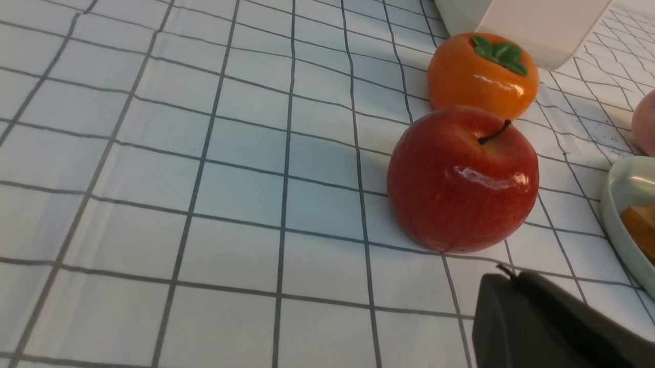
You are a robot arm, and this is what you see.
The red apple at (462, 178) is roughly 7.5 cm across.
